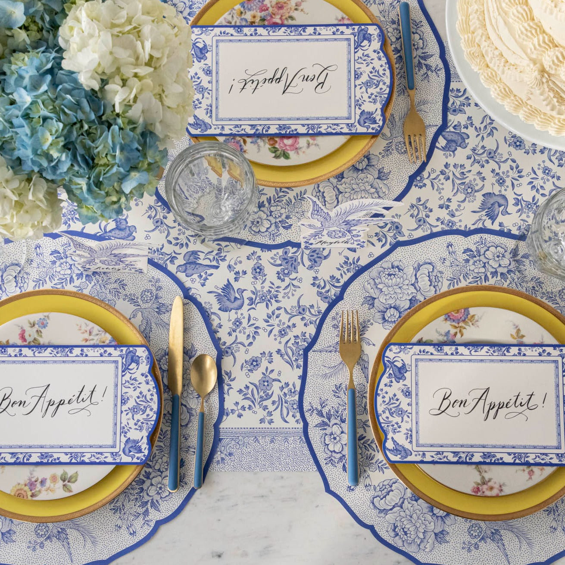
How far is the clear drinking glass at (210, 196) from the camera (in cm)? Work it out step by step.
Opposite edges: (210, 141), (210, 239)
Physical span across the view ≈ 17.5 cm
Span in the image = 239 - 141 = 98 px
Focal length ≈ 490 px
Depth = focal length × physical span / span in the image = 490 × 17.5 / 98 = 87.5 cm
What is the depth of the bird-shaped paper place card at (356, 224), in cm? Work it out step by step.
Opposite edges: (308, 200), (402, 203)
Physical span across the view ≈ 16.7 cm
Span in the image = √((402 - 308)² + (203 - 200)²) = 94 px
Depth = focal length × physical span / span in the image = 490 × 16.7 / 94 = 87.1 cm
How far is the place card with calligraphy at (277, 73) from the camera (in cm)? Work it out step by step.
Opposite edges: (190, 79), (392, 76)
Physical span across the view ≈ 36.0 cm
Span in the image = √((392 - 190)² + (79 - 76)²) = 202 px
Depth = focal length × physical span / span in the image = 490 × 36.0 / 202 = 87.3 cm
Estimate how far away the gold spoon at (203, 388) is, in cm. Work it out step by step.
Opposite edges: (202, 353), (201, 486)
Physical span across the view ≈ 23.6 cm
Span in the image = √((202 - 201)² + (486 - 353)²) = 133 px
Depth = focal length × physical span / span in the image = 490 × 23.6 / 133 = 86.9 cm
